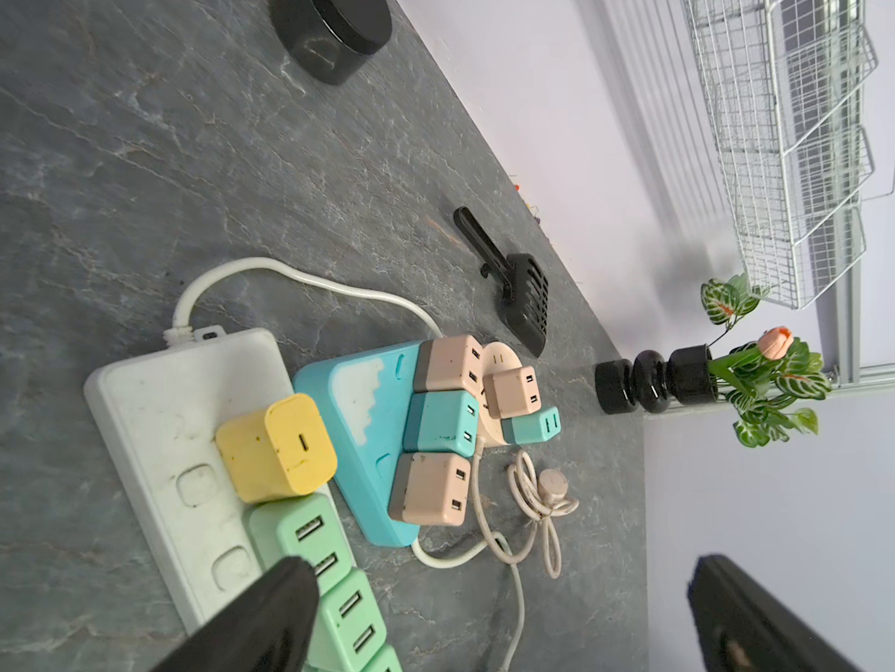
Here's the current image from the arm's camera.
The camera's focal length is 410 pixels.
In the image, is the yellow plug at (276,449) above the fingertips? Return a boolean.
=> True.
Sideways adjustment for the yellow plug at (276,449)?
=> About 96 mm left, I think.
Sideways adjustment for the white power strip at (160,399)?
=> About 152 mm left, I think.
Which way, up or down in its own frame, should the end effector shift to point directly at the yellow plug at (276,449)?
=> It's down in the gripper's frame.
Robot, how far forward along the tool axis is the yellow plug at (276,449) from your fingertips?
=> Something like 77 mm.
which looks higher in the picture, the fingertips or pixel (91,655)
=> The fingertips are higher in the picture.
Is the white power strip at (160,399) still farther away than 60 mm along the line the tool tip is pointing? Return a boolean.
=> true
